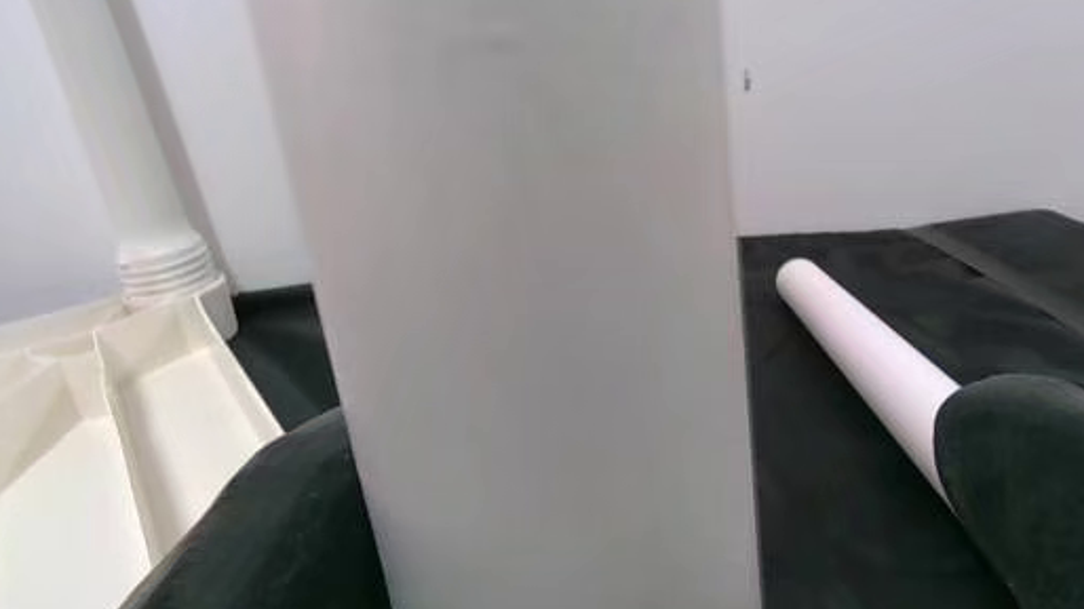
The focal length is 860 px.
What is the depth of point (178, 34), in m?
0.489
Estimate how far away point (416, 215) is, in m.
0.061
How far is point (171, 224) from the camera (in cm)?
51.6
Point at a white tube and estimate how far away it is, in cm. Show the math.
Pixel: (891, 374)
Edges: (856, 386), (910, 343)
Apparent size = √((910 − 856)² + (386 − 343)²) = 69 px
True size ≈ 2.9 cm
Depth = focal length × true size ÷ apparent size = 860 × 2.9 ÷ 69 = 36.1 cm
